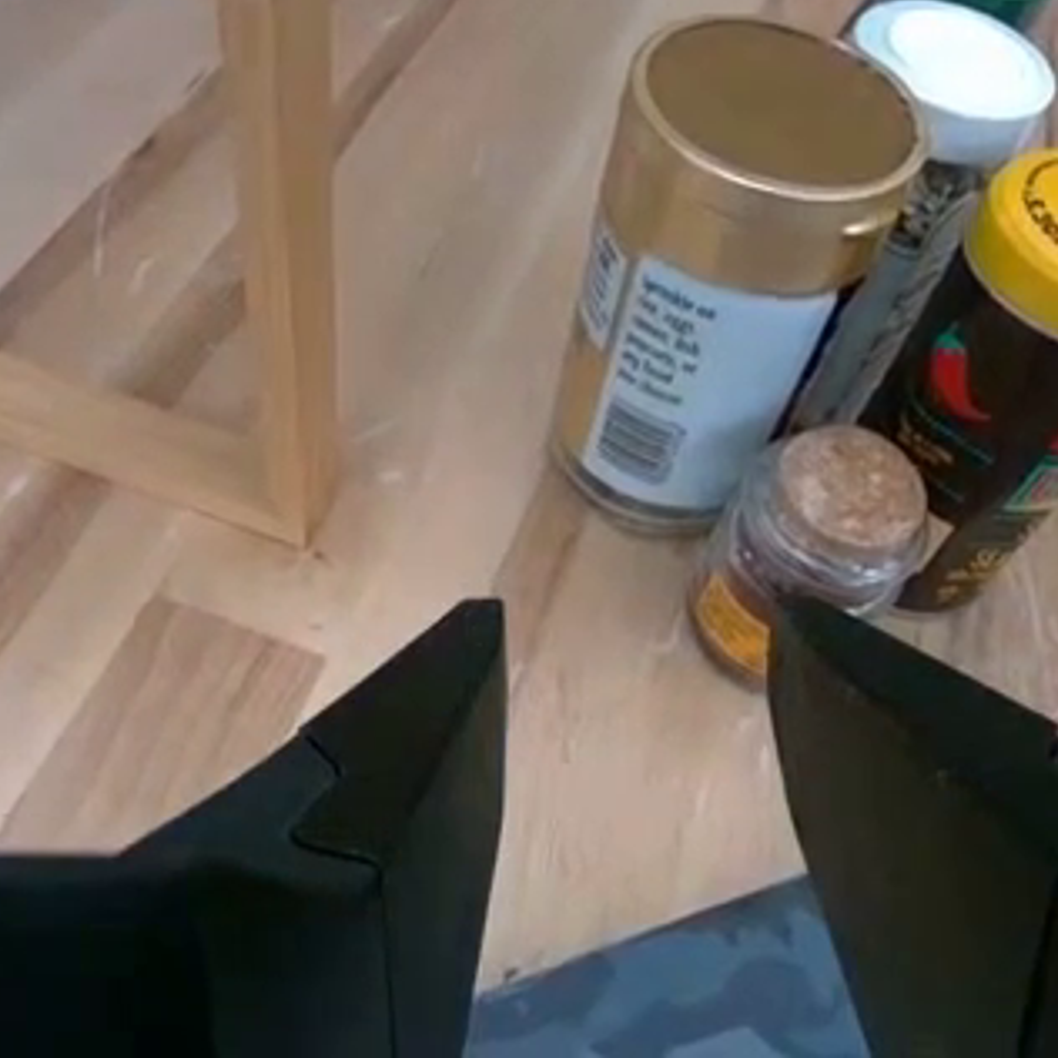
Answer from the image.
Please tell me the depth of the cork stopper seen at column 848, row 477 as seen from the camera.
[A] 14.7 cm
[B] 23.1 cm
B
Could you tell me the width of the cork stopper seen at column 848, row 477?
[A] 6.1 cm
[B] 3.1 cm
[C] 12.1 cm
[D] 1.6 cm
B
